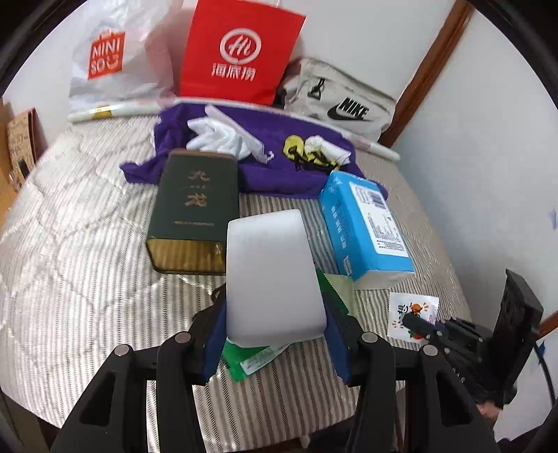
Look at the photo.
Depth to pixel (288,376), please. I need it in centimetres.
About 17.4 cm

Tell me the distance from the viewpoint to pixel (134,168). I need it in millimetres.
About 208 mm

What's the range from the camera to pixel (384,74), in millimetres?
About 479 mm

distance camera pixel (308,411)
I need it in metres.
About 0.157 m

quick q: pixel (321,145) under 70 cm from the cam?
Yes

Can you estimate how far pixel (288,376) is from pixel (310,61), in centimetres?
About 60.0 cm

